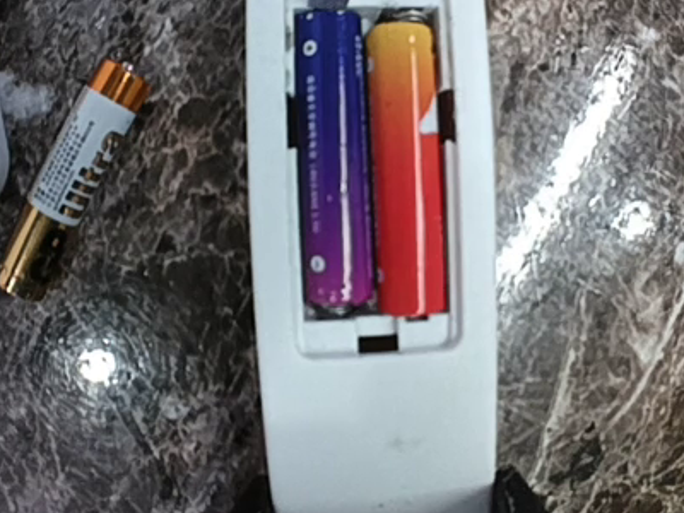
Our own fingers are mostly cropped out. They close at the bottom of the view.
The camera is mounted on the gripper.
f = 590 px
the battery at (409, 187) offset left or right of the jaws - Right: 0.1 inches
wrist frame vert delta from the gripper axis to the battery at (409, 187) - Up: 2.1 inches
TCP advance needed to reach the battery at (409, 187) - 0.5 inches
